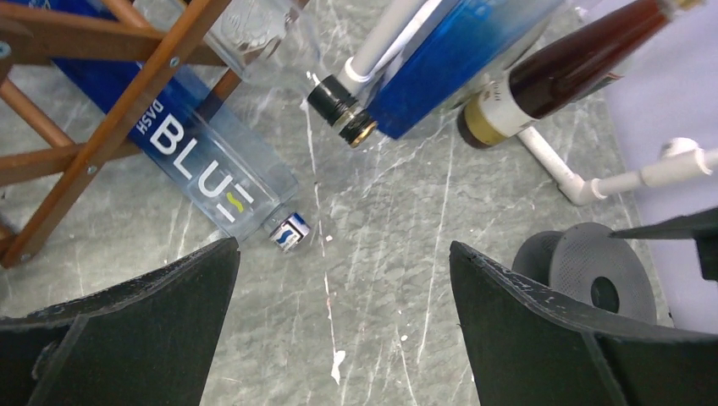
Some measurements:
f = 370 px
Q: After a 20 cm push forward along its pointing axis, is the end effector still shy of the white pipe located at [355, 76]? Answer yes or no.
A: yes
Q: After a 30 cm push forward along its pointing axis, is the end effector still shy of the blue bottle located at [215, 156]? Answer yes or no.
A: no
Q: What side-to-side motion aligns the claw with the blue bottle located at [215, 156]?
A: left 10.6 cm
